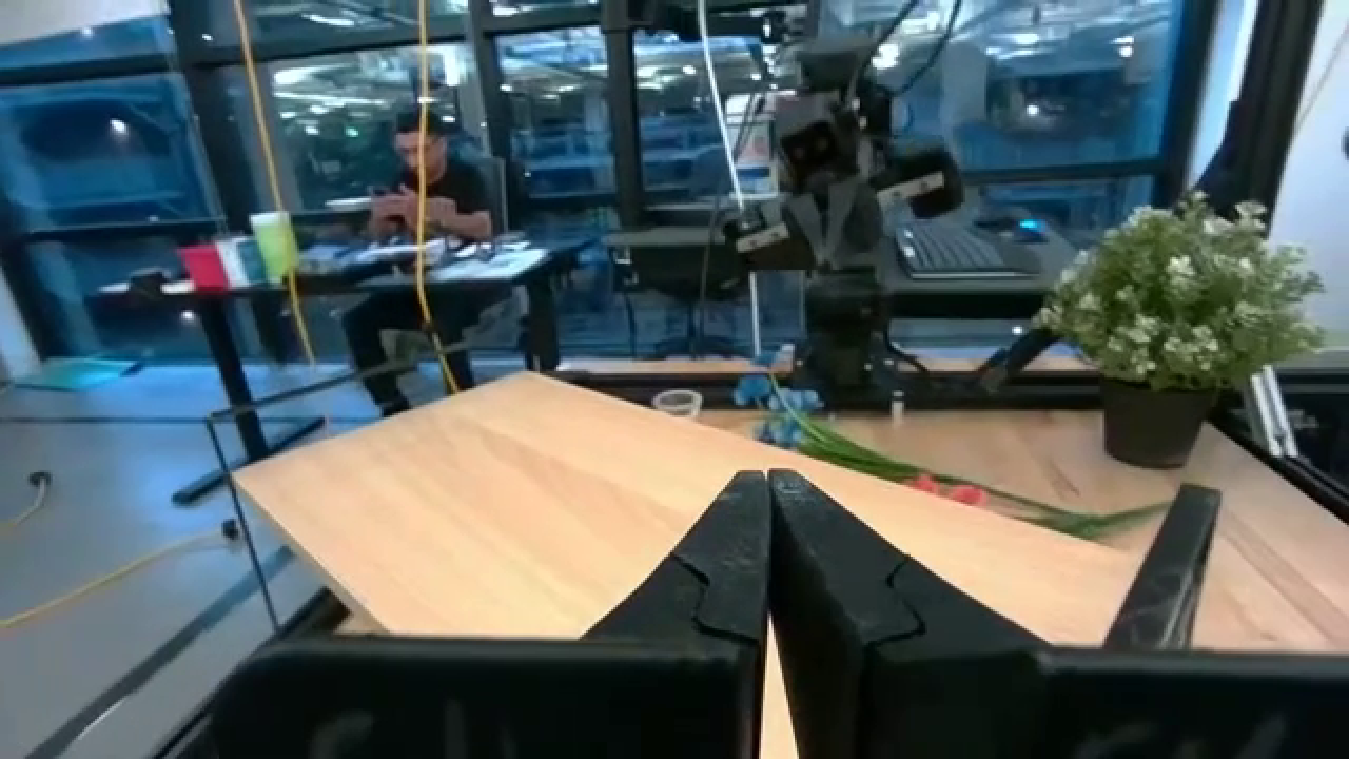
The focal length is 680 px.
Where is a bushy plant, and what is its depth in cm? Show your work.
Pixel: (1172, 304)
Edge pixels: (1138, 212), (1217, 386)
Size in the image = √((1217 − 1138)² + (386 − 212)²) = 191 px
Real size ≈ 15.5 cm
Depth = focal length × real size / size in the image = 680 × 15.5 / 191 = 55.2 cm
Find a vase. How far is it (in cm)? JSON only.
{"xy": [1154, 418], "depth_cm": 57.1}
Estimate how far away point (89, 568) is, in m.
2.04
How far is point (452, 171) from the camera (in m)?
3.00
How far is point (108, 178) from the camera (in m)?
3.43
